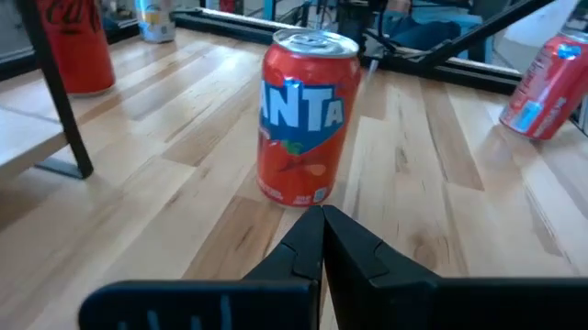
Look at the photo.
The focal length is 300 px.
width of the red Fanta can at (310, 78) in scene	6.1 centimeters.
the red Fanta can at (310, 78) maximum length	12.3 centimeters.
